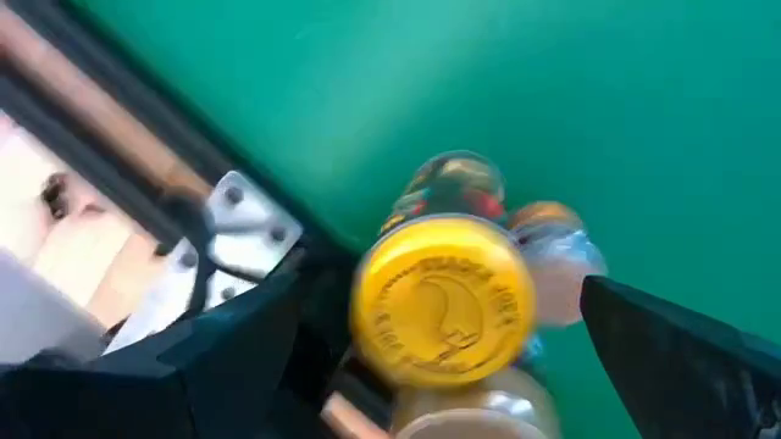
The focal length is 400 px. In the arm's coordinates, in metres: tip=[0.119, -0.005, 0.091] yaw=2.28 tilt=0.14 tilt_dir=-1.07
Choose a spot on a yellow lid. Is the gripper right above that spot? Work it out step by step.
Yellow lid: at (443, 290)
Where the gripper would land: (430, 292)
Error right in the picture ≈ 0.003 m
Error up in the picture ≈ 0.002 m
Picture right, in the arm's axes = (cos(yaw), sin(yaw)) = (cos(2.28), sin(2.28)) = (-0.651, 0.759)
Picture up, in the arm's axes = (-sin(yaw), cos(yaw)) = (-0.759, -0.651)
Move = error right × picture right + error up × picture up = 0.003 × (-0.651, 0.759) + 0.002 × (-0.759, -0.651) = (-0.003, 0.001) m
Target = tip + move = (0.119, -0.005) + (-0.003, 0.001) = (0.116, -0.004) m
Length of the move = √((-0.003)² + 0.001²) = 0.003 m
Lined up (within 0.02 m)? 0.003 < 0.02, so yes
